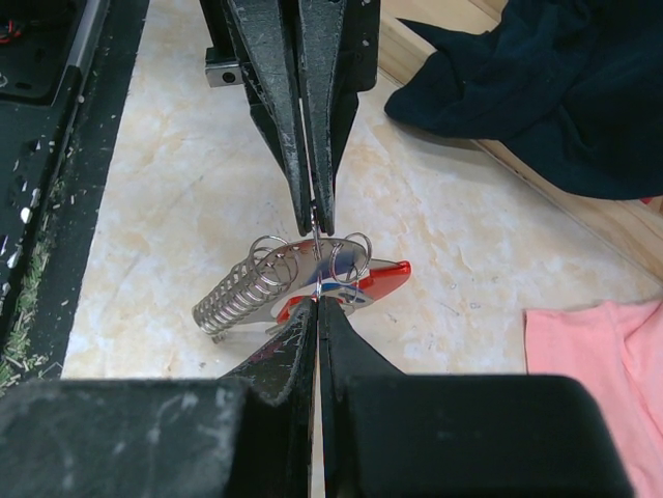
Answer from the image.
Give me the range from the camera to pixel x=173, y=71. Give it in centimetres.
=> 37.3 cm
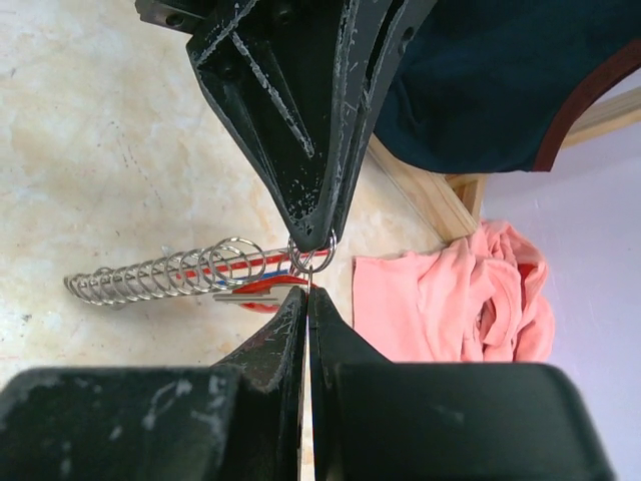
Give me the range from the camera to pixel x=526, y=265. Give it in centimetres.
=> 57.1 cm
